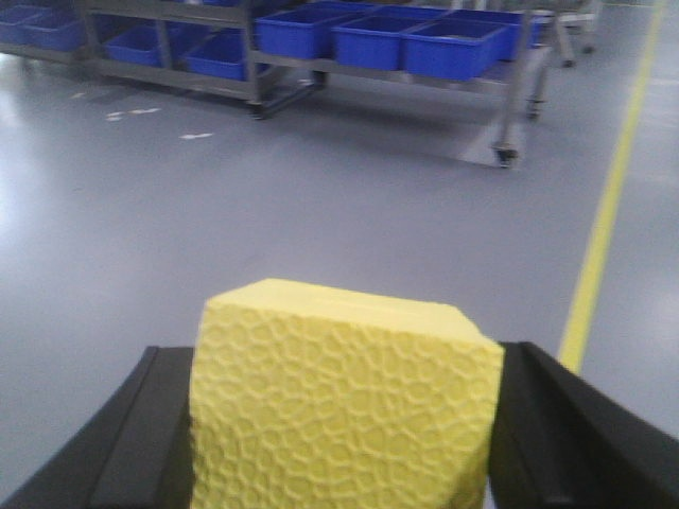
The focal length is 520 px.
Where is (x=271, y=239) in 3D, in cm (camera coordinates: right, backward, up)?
(-25.0, -196.3, -0.7)

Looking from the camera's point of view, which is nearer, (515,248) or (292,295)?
(292,295)

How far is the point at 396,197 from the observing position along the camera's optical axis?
2.183 meters

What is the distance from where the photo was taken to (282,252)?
1.882 m

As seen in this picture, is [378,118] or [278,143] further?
[378,118]

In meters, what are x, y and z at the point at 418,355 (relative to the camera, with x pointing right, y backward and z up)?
(0.014, -0.092, -0.021)

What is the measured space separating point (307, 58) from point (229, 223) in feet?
3.286

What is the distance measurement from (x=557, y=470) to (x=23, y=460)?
1467 millimetres

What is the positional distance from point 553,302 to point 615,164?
1.059m

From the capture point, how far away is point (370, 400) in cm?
9.4

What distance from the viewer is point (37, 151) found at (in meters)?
2.752

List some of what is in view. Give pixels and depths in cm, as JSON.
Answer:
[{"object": "bright-yellow honeycomb-textured foam cube", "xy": [346, 423], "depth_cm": 9.6}, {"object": "grey floor", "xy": [319, 202], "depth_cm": 217.8}]

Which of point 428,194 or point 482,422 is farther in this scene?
point 428,194

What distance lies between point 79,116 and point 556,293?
9.255 ft

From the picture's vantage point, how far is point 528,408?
93mm

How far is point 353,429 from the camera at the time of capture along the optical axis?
0.096 metres

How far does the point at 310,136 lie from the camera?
275.2 cm

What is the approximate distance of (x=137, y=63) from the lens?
332.2cm
